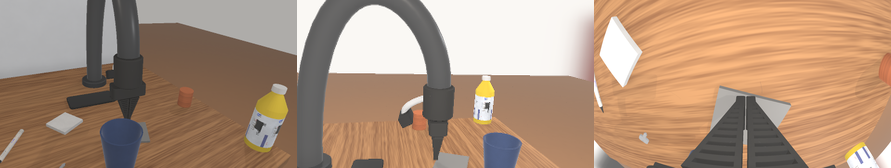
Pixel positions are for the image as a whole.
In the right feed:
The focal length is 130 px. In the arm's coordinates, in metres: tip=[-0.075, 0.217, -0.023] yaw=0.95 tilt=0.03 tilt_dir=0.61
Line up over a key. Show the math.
Key: at (644, 138)
Going straight down, the gripper lands at: (745, 94)
Offset right in the picture ≈ -0.186 m
Offset up in the picture ≈ -0.102 m
Picture right, in the arm's axes = (cos(yaw), sin(yaw)) = (cos(0.95), sin(0.95)) = (0.582, 0.813)
Picture up, in the arm's axes = (-sin(yaw), cos(yaw)) = (-0.813, 0.582)
Move = offset right * picture right + offset up * picture up = -0.186 * (0.582, 0.813) + (-0.102) * (-0.813, 0.582) = (-0.025, -0.211) m
Target = tip + move = (-0.075, 0.217) + (-0.025, -0.211) = (-0.100, 0.006) m
Distance to move = sqrt((-0.025)^2 + (-0.211)^2) = 0.212 m
Lined up before the move (within 0.02 m)? 0.212 >= 0.02, so no
